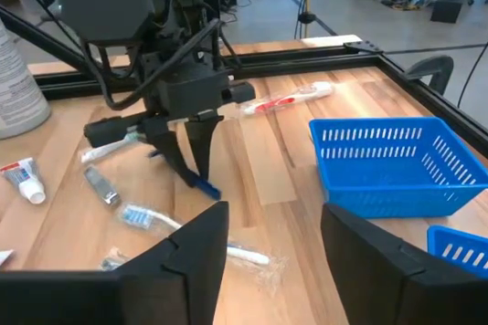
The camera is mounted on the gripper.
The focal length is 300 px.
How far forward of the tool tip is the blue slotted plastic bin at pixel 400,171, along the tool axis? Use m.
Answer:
0.228 metres along the approach axis.
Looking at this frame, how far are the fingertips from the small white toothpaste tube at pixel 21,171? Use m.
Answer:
0.373 metres from the fingertips.
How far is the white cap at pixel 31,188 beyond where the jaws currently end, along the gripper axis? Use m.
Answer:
Estimated 0.196 metres.
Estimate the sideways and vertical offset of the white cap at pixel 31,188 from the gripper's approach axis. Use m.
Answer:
To center the white cap at pixel 31,188 on the tool axis, the gripper moves 0.255 metres left and 0.085 metres down.
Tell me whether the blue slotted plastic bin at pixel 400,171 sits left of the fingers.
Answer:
No
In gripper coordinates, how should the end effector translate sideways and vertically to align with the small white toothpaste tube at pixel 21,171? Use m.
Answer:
Move the gripper 0.286 metres left and 0.076 metres down.
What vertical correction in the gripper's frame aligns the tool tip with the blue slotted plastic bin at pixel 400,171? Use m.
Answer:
The gripper's vertical error to the blue slotted plastic bin at pixel 400,171, expressed in its own frame, is 0.077 metres down.
